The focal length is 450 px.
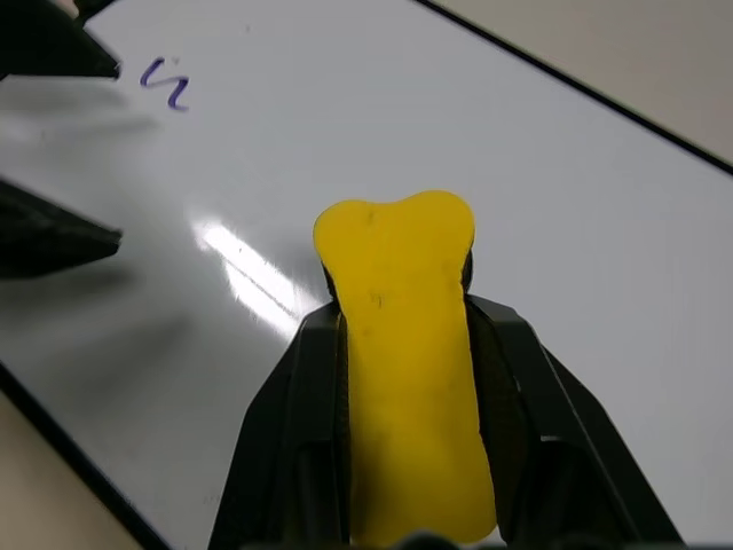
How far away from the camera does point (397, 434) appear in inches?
3.20

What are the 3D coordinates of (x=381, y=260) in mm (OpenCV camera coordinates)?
(4, -3, 95)

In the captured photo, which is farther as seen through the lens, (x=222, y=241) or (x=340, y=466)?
(x=222, y=241)

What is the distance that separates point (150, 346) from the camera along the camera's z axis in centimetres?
13.0

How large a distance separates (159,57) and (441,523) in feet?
0.608

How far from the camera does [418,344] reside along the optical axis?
0.285ft

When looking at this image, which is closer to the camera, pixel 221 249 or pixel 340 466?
pixel 340 466

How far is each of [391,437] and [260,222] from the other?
0.295 ft

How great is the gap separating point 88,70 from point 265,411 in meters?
0.133

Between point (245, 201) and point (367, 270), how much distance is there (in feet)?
0.242

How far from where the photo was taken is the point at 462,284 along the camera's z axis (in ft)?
0.318

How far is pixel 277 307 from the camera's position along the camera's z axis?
0.451 feet

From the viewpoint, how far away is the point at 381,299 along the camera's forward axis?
0.298 feet

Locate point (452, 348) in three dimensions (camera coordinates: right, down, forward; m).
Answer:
(0.018, 0.014, 0.087)

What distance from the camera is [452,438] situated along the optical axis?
0.081 meters

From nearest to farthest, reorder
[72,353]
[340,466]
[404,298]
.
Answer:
[340,466]
[404,298]
[72,353]

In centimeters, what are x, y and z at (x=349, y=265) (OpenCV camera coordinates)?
(-0.2, -0.2, 9.5)

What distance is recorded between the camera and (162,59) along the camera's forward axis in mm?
175

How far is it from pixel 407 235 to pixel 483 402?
0.037m

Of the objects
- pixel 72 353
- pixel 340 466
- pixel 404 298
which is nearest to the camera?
pixel 340 466

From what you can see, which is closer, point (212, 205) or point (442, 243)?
point (442, 243)

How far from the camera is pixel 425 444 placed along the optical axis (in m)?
0.081

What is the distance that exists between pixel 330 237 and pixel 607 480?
0.217 feet
